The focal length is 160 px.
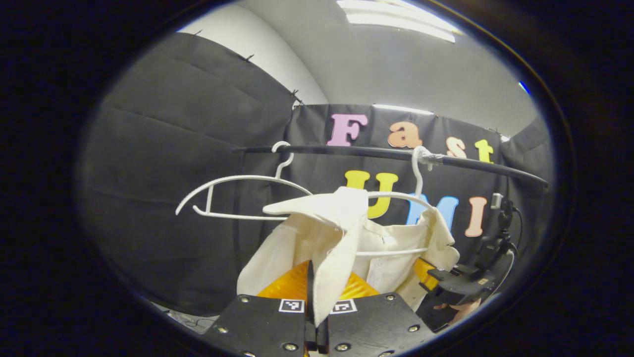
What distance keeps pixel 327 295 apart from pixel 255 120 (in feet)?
3.888

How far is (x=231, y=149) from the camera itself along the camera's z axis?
2.825ft

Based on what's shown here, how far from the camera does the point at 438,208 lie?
0.680 meters

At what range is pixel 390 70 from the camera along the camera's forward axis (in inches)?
56.38

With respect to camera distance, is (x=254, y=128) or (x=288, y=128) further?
(x=288, y=128)

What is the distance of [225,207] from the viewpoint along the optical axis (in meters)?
0.837

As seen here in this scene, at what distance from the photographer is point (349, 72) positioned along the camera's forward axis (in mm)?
1726

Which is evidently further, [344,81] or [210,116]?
[344,81]

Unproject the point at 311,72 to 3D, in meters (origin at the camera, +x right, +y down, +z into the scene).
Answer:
(-0.076, -1.886, 1.878)

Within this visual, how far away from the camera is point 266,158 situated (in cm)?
116.6

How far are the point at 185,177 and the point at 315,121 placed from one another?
3.740ft

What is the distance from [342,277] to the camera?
0.088 m

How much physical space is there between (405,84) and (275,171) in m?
2.209

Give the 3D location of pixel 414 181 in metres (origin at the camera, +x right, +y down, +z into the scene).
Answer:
(0.593, 0.006, 0.832)

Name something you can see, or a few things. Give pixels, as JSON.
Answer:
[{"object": "cream garment", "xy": [337, 233]}, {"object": "white hanger", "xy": [398, 195]}, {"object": "dark rail", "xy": [376, 153]}]

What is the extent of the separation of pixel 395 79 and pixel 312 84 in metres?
1.230

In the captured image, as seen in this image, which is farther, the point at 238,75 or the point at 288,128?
the point at 288,128

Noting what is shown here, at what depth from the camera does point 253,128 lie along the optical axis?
39.55 inches
